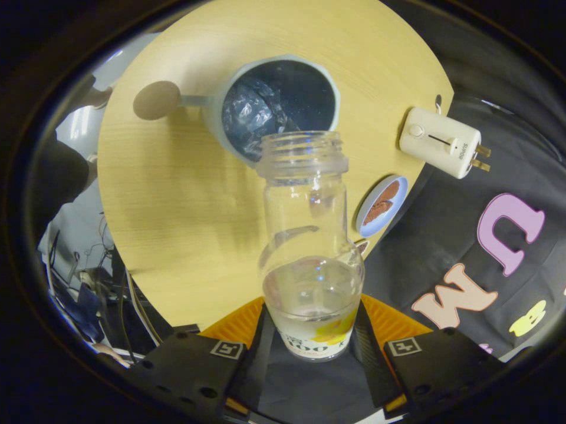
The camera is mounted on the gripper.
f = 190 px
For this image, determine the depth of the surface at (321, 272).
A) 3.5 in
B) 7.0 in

A) 3.5 in

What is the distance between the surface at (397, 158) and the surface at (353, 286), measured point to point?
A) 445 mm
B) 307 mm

A) 445 mm

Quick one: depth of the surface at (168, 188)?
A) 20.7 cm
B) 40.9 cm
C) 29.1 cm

A) 20.7 cm

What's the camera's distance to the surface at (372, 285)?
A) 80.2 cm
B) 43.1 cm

A) 80.2 cm

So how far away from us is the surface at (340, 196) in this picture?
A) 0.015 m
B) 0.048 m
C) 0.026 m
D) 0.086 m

D) 0.086 m

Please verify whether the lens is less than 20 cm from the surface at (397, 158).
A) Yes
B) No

B) No

